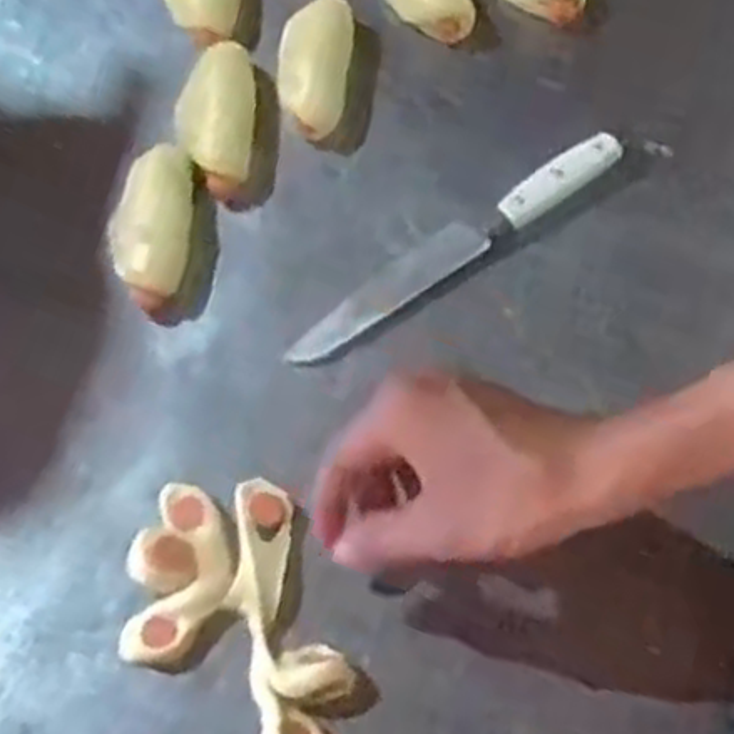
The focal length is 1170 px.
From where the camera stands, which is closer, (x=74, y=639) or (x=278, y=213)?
(x=74, y=639)

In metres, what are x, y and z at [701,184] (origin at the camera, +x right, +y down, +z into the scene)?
(0.186, -0.101, 0.636)

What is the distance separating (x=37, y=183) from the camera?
66.0 centimetres

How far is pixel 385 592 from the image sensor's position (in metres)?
0.563

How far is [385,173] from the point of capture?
640mm

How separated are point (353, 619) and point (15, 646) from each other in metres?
0.158

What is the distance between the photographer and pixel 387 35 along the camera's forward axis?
0.673 metres

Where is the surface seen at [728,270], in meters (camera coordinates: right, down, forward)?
(0.194, -0.052, 0.619)

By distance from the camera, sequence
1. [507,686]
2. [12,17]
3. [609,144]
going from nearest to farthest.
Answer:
[507,686] < [609,144] < [12,17]

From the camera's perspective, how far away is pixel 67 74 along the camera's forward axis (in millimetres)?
677

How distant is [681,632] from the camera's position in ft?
1.784

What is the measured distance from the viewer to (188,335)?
61.7cm

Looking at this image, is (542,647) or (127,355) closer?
(542,647)

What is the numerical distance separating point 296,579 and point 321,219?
19.3 cm

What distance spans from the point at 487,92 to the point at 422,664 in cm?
31.7

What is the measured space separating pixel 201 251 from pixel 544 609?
255mm

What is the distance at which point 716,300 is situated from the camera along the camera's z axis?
61.1 centimetres

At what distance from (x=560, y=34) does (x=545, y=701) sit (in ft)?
1.200

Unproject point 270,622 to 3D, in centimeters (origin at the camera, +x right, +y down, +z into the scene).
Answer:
(-4.5, 11.8, 55.2)

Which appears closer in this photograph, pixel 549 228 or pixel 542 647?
pixel 542 647

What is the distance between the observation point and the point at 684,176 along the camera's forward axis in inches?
25.06

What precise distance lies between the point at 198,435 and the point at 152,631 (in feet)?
0.328

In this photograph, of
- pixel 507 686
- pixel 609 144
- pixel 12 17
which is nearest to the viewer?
pixel 507 686
